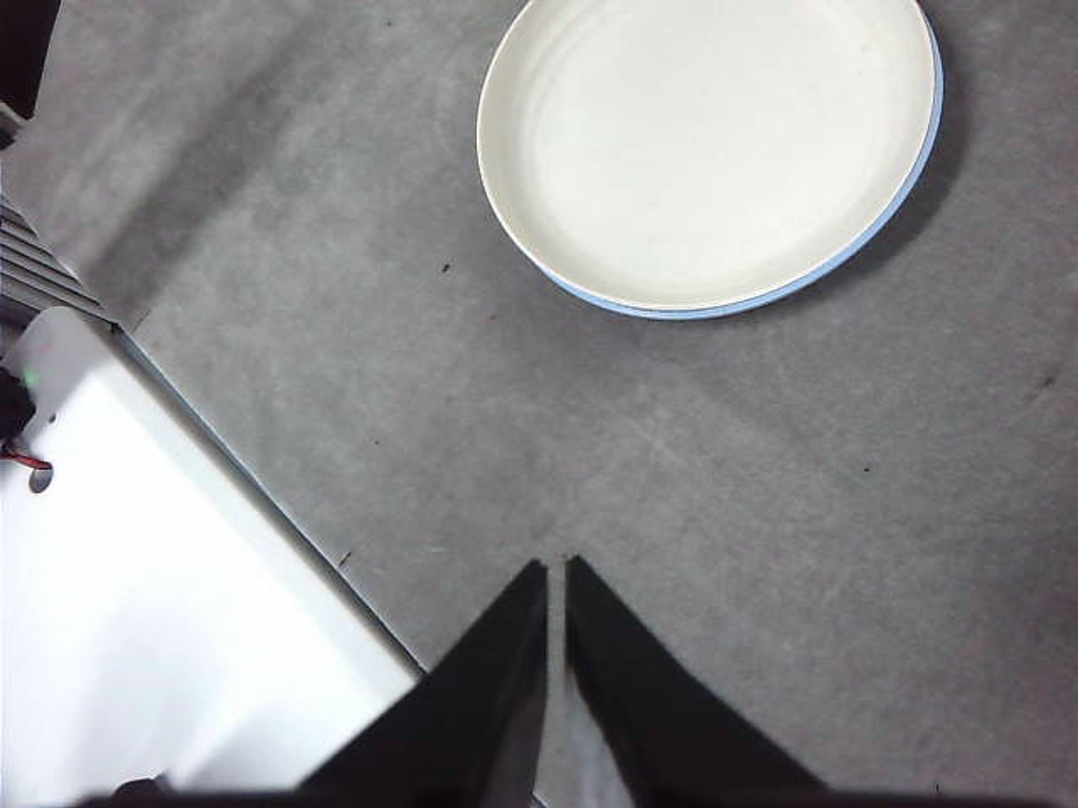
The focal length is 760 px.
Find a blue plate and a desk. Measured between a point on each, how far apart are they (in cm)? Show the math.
Blue plate: pixel (917, 159), depth ≈ 30.3 cm
Desk: pixel (708, 490), depth ≈ 32.2 cm
Offset in the image plane ≈ 15.6 cm
Depth offset = 32.2 - 30.3 = 1.9 cm
Straight-line distance = sqrt(offset in the image plane^2 + depth offset^2) = sqrt(15.6^2 + 1.9^2) = 15.7 cm
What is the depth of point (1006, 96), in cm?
32.2
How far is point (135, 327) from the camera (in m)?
0.471
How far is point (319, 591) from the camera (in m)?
0.372
